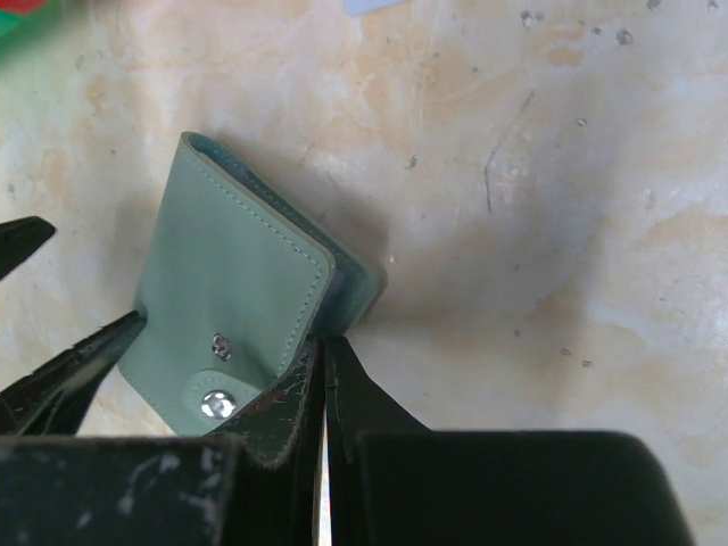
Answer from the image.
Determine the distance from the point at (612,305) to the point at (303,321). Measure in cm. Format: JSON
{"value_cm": 7.8}
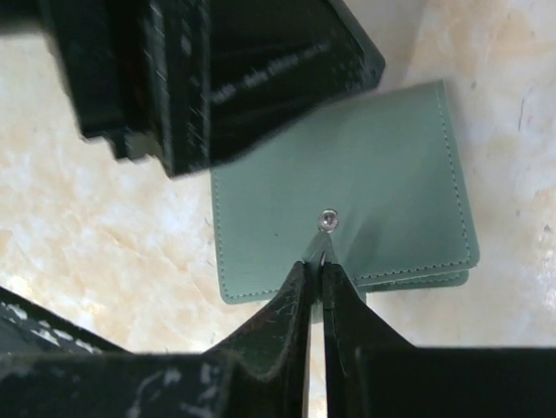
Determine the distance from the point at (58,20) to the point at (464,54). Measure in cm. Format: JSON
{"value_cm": 14.0}
